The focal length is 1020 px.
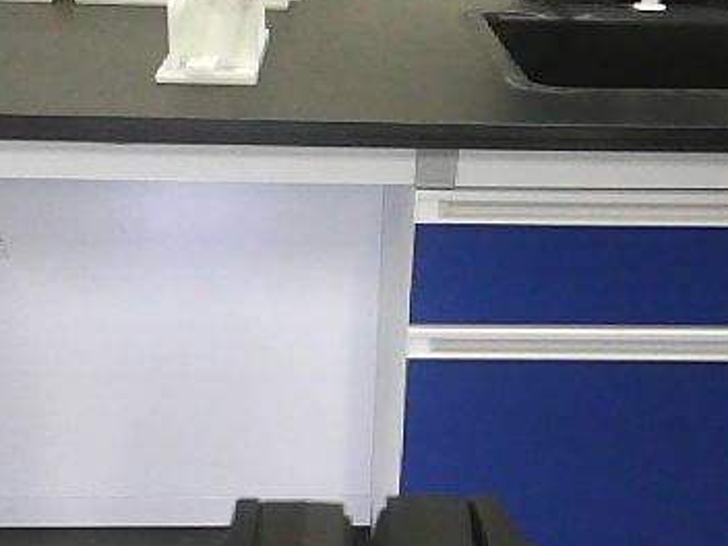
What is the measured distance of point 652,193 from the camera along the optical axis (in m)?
0.974

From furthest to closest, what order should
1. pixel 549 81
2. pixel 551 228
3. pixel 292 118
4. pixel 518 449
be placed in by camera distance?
1. pixel 549 81
2. pixel 518 449
3. pixel 551 228
4. pixel 292 118

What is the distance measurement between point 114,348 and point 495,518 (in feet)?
4.374

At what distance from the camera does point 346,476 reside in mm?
1482

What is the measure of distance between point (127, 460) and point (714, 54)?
1.005 metres

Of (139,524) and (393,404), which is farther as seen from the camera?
(139,524)

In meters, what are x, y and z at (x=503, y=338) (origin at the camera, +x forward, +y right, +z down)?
(1.025, 0.140, 0.065)

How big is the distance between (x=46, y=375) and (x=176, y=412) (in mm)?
184

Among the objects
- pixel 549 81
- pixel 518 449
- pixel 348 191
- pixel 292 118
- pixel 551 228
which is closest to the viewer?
pixel 292 118

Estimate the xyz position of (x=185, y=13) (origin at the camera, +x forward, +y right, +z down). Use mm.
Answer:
(1010, -175, -254)

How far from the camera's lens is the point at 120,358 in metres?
1.400

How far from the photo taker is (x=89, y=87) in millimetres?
983

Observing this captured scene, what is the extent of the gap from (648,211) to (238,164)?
389mm

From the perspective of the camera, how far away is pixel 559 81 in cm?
145.1

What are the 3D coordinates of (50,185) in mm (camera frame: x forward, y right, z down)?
(1294, -394, -110)

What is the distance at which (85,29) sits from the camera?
1.227 metres

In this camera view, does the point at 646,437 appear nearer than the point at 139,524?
Yes

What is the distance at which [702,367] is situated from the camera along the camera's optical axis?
1048 mm

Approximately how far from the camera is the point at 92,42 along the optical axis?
1.169m

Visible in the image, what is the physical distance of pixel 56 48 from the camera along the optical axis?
113.2cm

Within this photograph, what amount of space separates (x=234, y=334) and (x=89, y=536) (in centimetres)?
39.9

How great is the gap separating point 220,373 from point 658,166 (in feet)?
2.288

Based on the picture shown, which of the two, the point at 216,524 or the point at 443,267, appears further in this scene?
the point at 216,524
